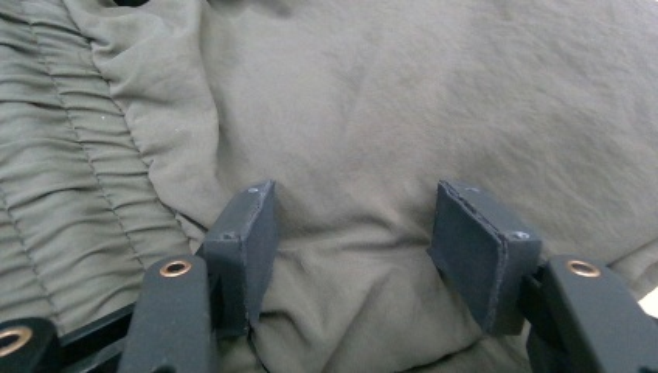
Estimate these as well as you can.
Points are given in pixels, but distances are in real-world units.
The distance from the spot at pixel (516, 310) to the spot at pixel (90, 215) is 13.2 cm.
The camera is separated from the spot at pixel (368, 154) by 13.1 cm.
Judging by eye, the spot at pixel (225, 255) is 7.3 cm from the camera.
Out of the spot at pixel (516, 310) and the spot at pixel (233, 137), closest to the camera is the spot at pixel (516, 310).
